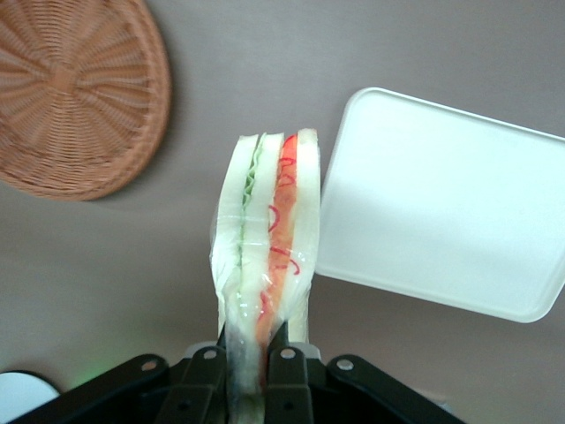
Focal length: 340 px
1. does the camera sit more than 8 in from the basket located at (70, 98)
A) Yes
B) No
A) Yes
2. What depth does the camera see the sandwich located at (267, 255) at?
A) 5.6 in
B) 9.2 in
A) 5.6 in
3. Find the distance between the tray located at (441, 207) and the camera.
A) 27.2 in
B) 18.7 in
B) 18.7 in
